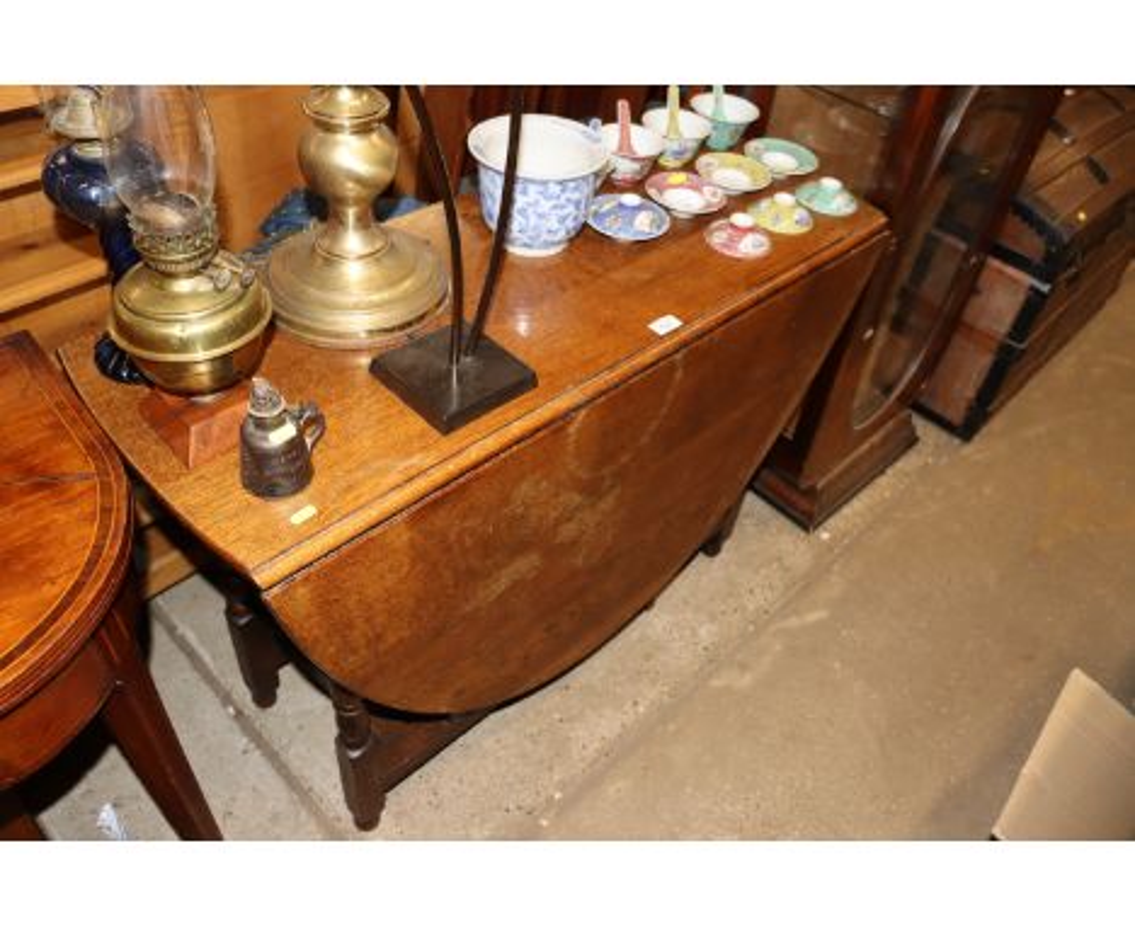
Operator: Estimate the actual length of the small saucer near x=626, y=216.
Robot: About 0.12m.
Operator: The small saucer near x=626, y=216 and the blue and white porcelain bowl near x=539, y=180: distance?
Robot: About 0.23m.
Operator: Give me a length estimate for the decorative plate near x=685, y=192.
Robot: About 0.12m.
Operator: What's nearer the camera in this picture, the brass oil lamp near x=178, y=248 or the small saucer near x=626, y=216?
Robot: The brass oil lamp.
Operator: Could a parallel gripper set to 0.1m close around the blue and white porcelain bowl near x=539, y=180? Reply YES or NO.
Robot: NO.
